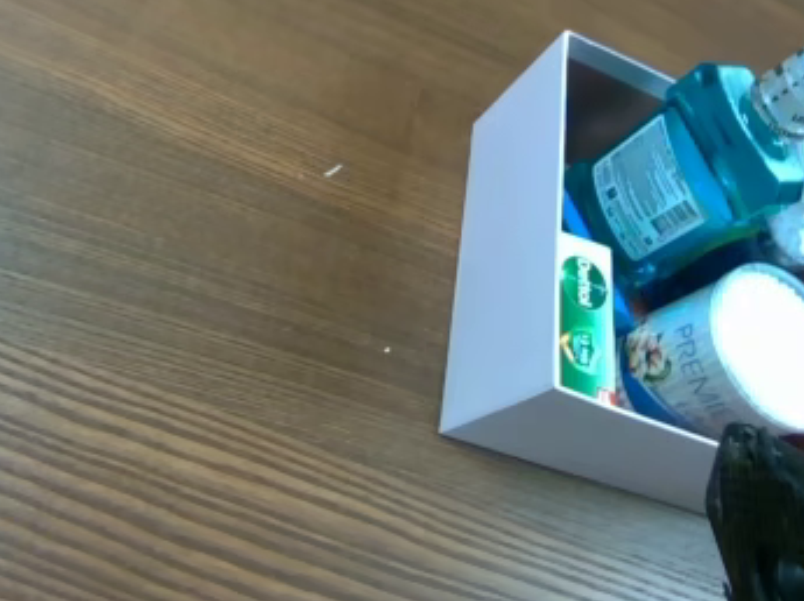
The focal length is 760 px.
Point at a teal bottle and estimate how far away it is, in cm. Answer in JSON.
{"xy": [688, 187], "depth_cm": 35.6}
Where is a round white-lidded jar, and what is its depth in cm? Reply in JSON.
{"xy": [735, 355], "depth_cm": 34.0}
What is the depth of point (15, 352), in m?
0.301
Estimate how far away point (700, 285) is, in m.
0.401
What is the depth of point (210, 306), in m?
0.341
